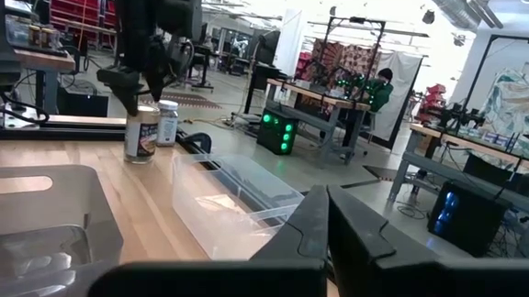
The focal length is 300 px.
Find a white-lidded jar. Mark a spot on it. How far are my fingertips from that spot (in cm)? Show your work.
Where the fingertips would meet: pixel (321, 202), depth ≈ 10.9 cm
White-lidded jar: pixel (168, 105), depth ≈ 70.2 cm
Forward = object depth − fingertip depth = 70.2 − 10.9 = 59.3 cm
Right of the fingertips ≈ -30.3 cm
Down from the fingertips ≈ -12.6 cm
Total distance = √(forward² + right² + down²) = √(59.3² + (-30.3)² + (-12.6)²) = 67.8 cm
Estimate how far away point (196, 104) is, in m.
5.131
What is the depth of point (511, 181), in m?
2.340
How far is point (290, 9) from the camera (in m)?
4.731
